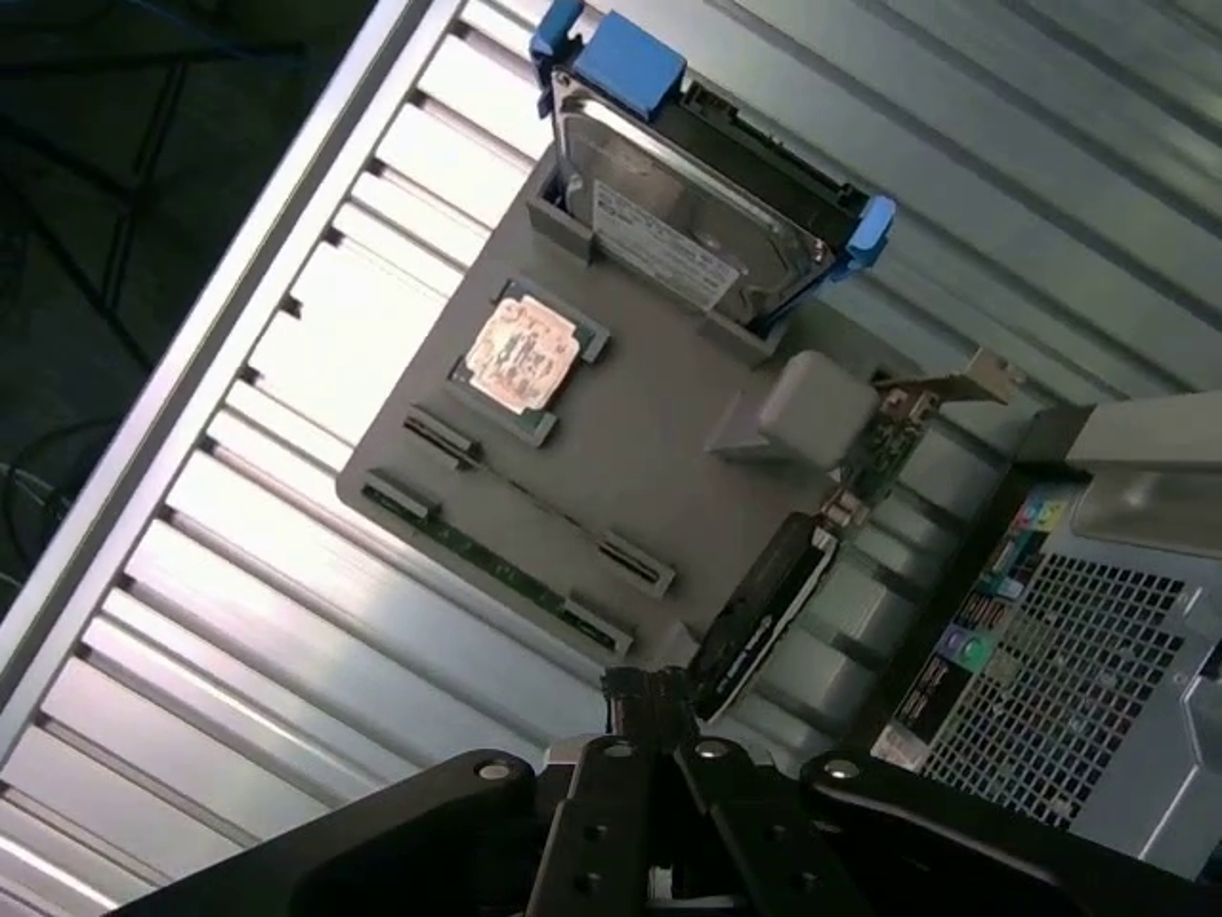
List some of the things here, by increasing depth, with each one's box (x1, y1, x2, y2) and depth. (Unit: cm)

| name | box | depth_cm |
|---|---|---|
| hard drive | [535, 13, 894, 336] | 22.9 |
| computer processor | [447, 281, 609, 445] | 34.7 |

